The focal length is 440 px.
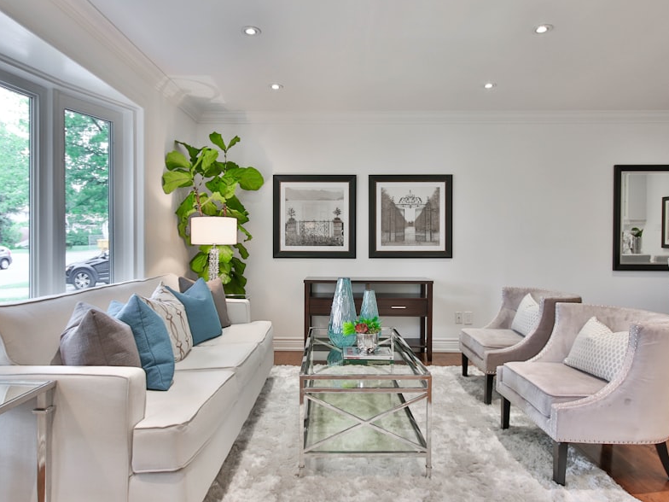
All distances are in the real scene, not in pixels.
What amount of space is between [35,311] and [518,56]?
335cm

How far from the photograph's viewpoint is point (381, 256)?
4.64 metres

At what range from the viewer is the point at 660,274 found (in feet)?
15.1

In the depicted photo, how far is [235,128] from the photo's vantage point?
4.66 meters

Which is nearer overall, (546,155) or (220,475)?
(220,475)

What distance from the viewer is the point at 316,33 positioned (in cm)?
279

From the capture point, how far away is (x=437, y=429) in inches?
104

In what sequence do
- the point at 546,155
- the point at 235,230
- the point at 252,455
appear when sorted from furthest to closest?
the point at 546,155 → the point at 235,230 → the point at 252,455

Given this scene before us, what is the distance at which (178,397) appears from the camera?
1930mm

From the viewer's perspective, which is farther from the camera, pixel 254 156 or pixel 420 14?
pixel 254 156

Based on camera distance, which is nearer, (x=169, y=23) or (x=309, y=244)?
(x=169, y=23)

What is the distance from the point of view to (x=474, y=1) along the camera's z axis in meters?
2.39

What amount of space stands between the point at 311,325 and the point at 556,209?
2.85 meters

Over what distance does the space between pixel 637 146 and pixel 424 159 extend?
2.22 metres

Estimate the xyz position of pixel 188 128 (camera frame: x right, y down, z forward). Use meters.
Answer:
(-1.48, -1.24, 4.43)

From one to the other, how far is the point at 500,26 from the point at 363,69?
1.06 metres

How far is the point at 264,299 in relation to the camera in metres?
4.69

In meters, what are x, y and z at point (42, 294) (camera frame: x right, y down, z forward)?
(-1.85, 0.28, 2.80)

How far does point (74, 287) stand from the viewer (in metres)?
3.09

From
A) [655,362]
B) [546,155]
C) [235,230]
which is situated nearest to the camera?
[655,362]

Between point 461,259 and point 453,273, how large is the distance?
166 millimetres

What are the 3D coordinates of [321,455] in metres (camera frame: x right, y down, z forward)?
(-0.06, 0.99, 2.16)

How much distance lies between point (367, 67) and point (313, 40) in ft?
1.94
